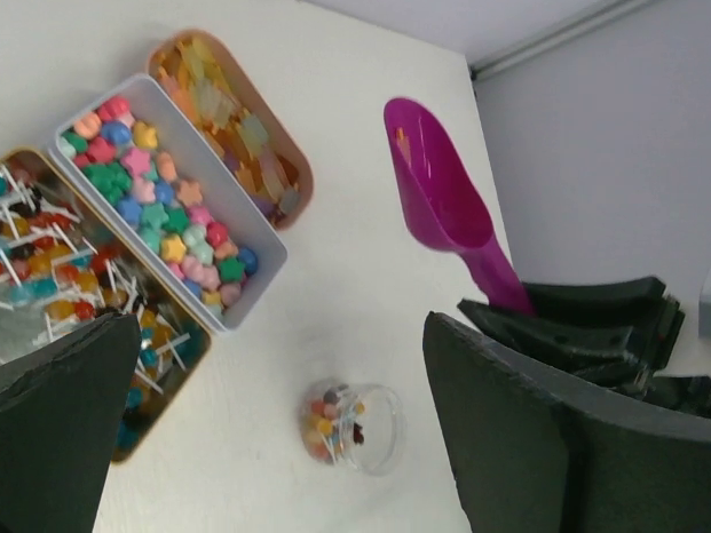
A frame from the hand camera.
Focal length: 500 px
The left-right offset of the magenta scoop with respect to the end effector is 11.8 cm right.
The approach-axis offset between the TCP and the magenta scoop is 17.7 cm.
